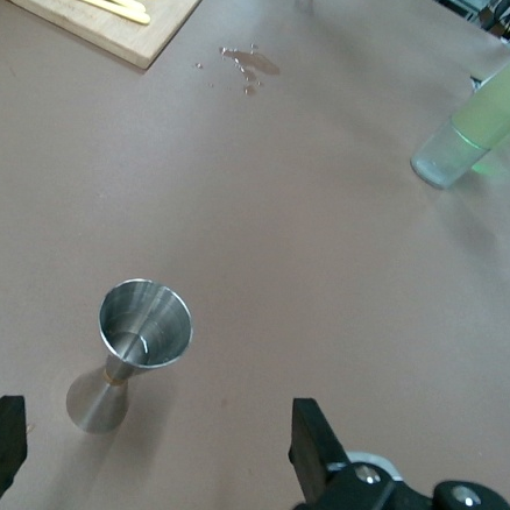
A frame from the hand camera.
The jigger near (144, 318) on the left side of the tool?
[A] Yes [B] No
[A]

